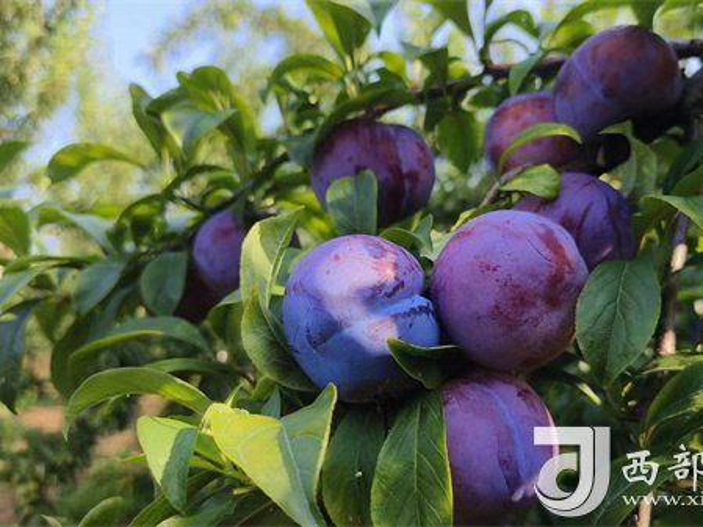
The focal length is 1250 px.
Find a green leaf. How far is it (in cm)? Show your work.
Position in the image: (132, 387)
Edge pixels: (72, 394), (198, 388)
Size in pixels = √((198 − 72)² + (394 − 388)²) = 126 px
Actual size ≈ 4.5 cm
Depth = focal length × actual size / size in pixels = 1250 × 4.5 / 126 = 44.6 cm
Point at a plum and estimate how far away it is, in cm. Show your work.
Position in the image: (357, 315)
Edge pixels: (354, 401), (359, 235)
Size in pixels = √((359 − 354)² + (401 − 235)²) = 166 px
Actual size ≈ 5.7 cm
Depth = focal length × actual size / size in pixels = 1250 × 5.7 / 166 = 42.9 cm
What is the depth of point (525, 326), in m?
0.43
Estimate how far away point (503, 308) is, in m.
0.43
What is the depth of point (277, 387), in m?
0.45
